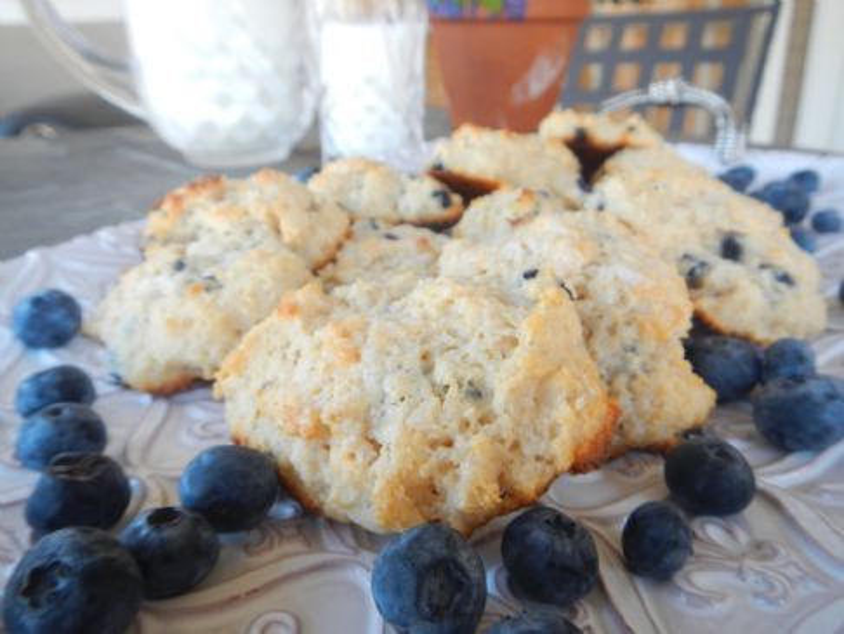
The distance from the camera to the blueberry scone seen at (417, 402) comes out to 0.162 m.
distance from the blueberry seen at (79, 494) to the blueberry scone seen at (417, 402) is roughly 0.049 m
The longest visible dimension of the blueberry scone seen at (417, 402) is 0.057 m.
